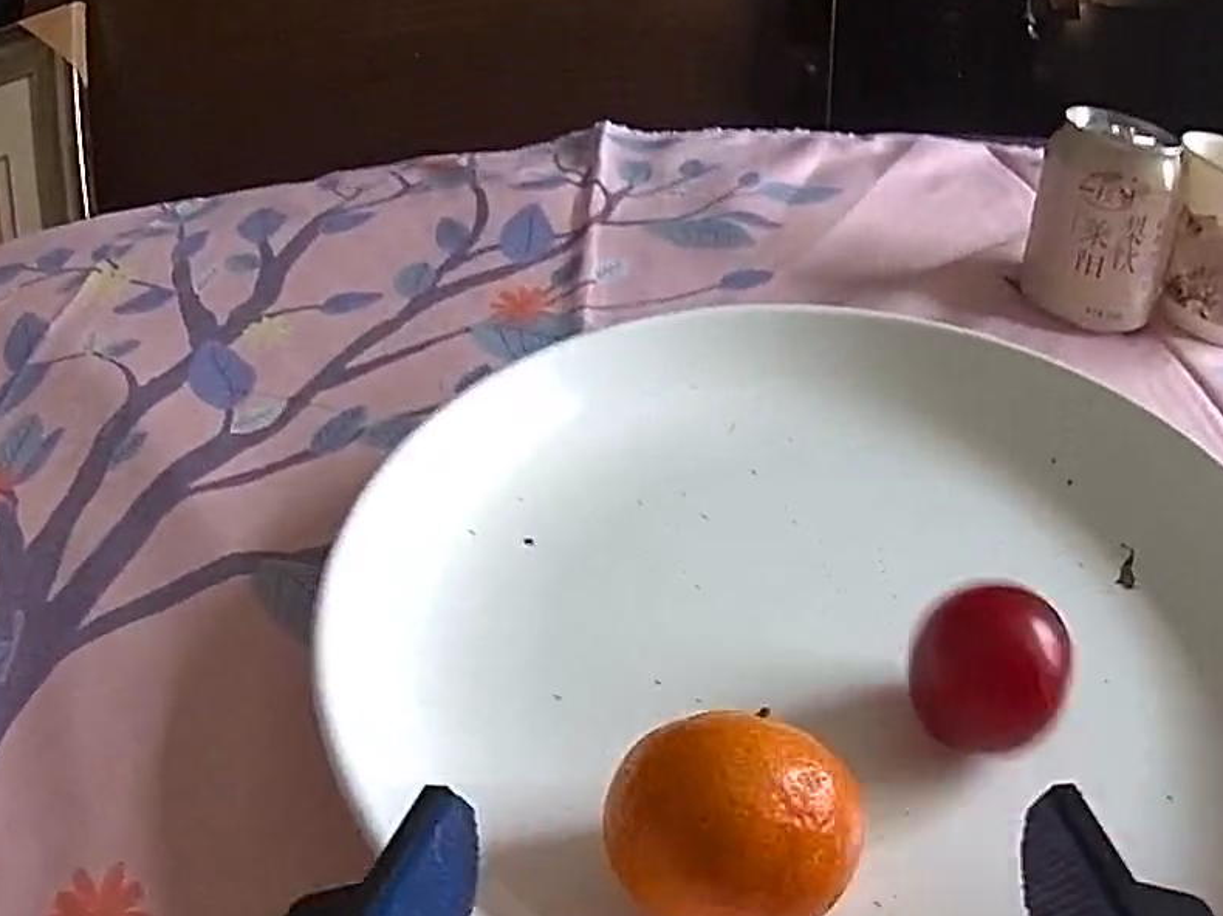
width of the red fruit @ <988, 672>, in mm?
36 mm
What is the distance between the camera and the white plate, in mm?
276 mm
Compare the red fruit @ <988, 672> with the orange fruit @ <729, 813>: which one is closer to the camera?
the orange fruit
